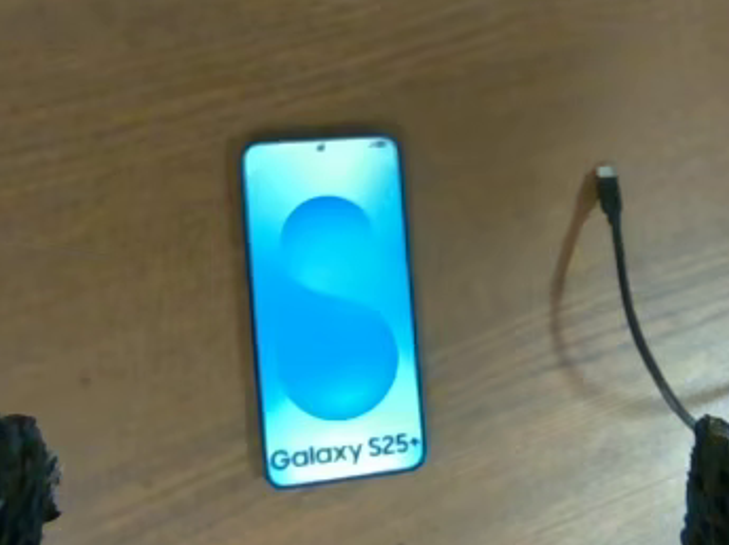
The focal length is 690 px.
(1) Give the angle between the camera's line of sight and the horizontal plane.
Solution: 80°
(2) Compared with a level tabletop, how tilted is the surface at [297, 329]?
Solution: 1°
